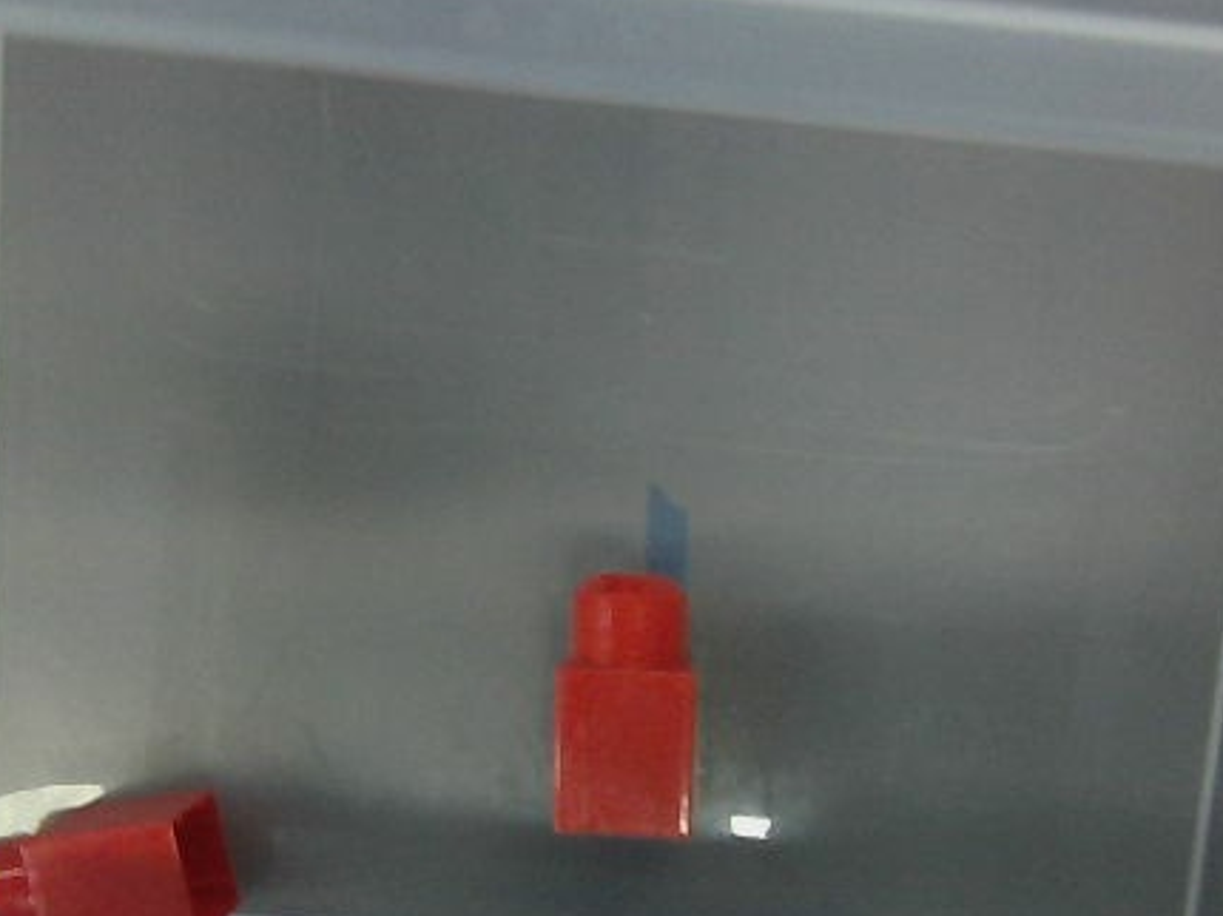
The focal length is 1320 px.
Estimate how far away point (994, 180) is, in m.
0.307
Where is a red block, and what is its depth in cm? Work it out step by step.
Pixel: (629, 695)
Opposite edges: (619, 835), (633, 577)
Apparent size = √((633 − 619)² + (835 − 577)²) = 258 px
Real size ≈ 5.8 cm
Distance = focal length × real size ÷ apparent size = 1320 × 5.8 ÷ 258 = 29.7 cm
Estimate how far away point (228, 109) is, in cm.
31.1
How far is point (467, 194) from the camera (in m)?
0.312
